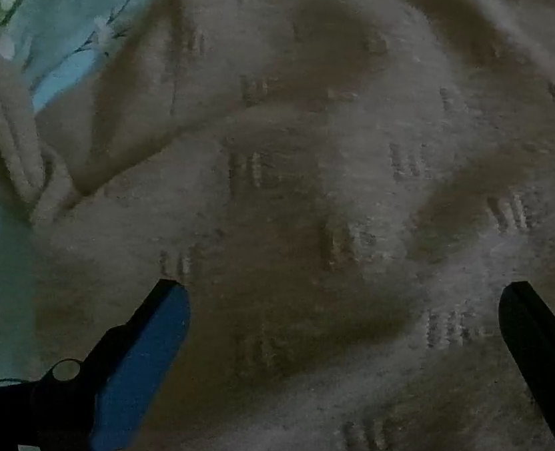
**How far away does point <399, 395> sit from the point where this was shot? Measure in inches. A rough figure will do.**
5 inches

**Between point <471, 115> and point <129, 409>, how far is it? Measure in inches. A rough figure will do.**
7 inches

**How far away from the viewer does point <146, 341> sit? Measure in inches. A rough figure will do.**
4 inches

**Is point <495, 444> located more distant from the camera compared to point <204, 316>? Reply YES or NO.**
NO

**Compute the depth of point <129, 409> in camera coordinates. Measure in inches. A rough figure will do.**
3 inches

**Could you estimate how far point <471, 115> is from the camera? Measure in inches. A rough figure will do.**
7 inches

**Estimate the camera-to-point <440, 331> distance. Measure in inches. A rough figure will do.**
5 inches

